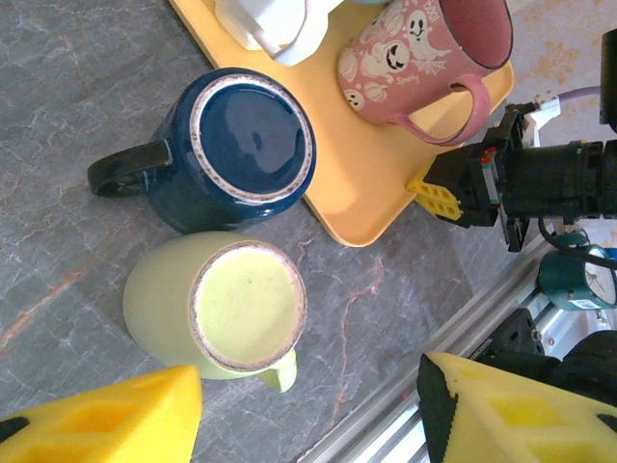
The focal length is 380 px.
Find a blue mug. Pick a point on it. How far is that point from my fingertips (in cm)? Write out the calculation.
Where the fingertips would meet: at (308, 372), depth ≈ 9.4 cm
Blue mug: at (246, 145), depth ≈ 20.0 cm
Ahead = object depth − fingertip depth = 20.0 − 9.4 = 10.6 cm
Right of the fingertips ≈ -3.2 cm
Down from the fingertips ≈ -8.1 cm
Total distance = √(ahead² + right² + down²) = √(10.6² + (-3.2)² + (-8.1)²) = 13.7 cm
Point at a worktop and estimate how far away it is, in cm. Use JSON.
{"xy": [58, 193], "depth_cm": 22.3}
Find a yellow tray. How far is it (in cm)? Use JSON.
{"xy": [357, 183], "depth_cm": 34.3}
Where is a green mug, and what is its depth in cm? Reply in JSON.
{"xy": [241, 304], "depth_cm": 16.8}
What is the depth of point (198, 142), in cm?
18.4
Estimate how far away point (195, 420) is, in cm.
9.0
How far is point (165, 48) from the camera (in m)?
0.27
